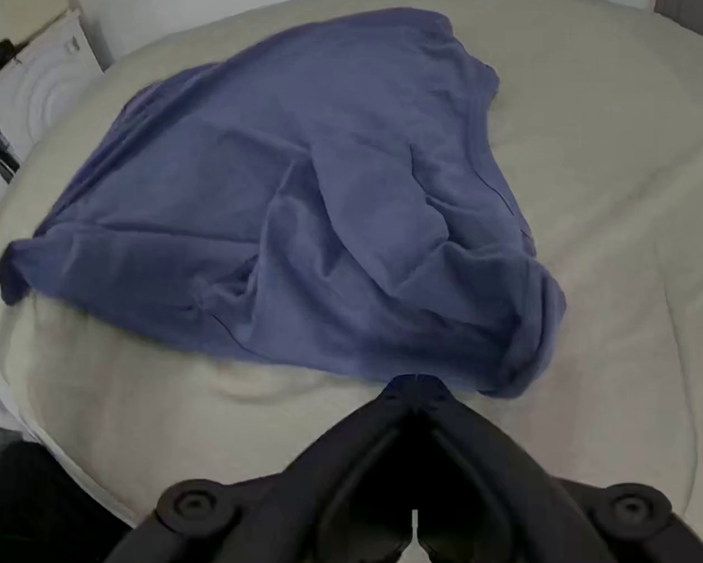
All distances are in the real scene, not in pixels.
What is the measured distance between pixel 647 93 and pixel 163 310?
1.754 ft

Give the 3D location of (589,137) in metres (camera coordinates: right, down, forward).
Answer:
(0.206, -0.124, 0.204)

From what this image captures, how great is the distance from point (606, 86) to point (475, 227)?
11.57 inches

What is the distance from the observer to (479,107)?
9.10 inches

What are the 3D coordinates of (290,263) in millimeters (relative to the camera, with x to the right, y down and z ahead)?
(-35, -10, 181)

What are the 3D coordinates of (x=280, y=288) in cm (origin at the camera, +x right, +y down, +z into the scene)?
(-3.9, 0.4, 17.4)

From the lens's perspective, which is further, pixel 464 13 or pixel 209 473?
pixel 464 13

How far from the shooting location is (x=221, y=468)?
15.8 centimetres

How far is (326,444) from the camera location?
75 millimetres

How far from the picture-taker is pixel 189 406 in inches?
7.13

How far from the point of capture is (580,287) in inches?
6.17

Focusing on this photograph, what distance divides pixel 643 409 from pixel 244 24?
988 mm

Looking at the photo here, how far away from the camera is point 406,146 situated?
0.217 meters

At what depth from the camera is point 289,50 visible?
32.0 centimetres

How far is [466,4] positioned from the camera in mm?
419

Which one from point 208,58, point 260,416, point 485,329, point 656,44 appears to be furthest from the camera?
point 208,58

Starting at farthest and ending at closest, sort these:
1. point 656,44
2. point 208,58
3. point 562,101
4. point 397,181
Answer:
point 208,58 → point 656,44 → point 562,101 → point 397,181

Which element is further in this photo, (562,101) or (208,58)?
(208,58)

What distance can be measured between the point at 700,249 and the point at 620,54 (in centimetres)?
35.5

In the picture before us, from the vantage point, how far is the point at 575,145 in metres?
0.204

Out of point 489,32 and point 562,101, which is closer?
point 562,101

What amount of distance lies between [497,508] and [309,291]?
0.457ft

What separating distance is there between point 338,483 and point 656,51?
0.671 meters
